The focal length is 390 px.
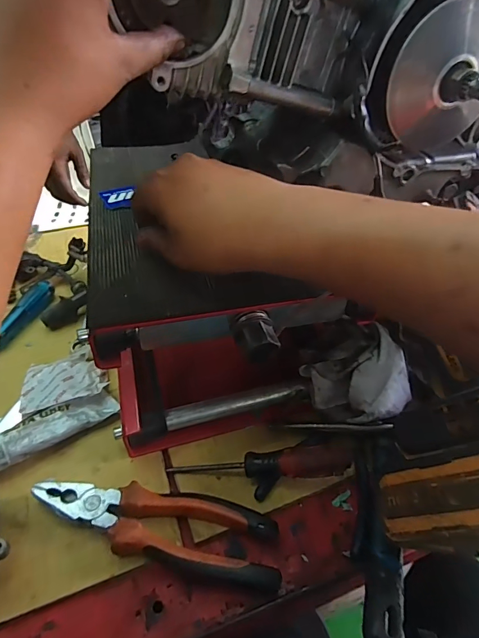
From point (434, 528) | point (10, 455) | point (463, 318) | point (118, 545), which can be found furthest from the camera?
point (10, 455)

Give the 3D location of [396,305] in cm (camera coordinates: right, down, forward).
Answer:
(8.4, -0.7, 20.8)

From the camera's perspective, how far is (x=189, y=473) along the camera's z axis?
35.5cm

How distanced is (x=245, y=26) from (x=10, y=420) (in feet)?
1.279

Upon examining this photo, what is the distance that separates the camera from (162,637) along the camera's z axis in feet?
0.917

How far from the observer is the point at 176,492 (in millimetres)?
348

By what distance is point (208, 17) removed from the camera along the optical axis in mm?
270

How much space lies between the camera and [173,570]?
30.8cm

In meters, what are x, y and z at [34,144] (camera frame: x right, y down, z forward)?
(-0.107, -0.092, 0.202)

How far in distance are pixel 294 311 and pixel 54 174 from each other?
1.903ft

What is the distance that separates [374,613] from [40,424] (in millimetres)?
306

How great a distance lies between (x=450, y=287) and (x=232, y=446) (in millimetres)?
263

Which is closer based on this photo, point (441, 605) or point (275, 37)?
point (275, 37)

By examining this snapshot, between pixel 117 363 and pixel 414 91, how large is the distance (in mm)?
298

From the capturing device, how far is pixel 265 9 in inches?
10.09

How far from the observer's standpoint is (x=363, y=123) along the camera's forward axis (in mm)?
277

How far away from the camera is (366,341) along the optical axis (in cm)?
36.1

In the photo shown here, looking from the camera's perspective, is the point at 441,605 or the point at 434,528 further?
the point at 441,605

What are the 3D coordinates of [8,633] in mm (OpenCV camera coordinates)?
(-160, 218, 284)

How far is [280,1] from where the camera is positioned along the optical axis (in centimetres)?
25.5

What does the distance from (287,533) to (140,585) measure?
117mm

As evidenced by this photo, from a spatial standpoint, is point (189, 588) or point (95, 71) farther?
point (189, 588)

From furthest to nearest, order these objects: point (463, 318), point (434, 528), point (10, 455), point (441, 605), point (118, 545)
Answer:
point (441, 605) > point (10, 455) > point (118, 545) > point (434, 528) > point (463, 318)
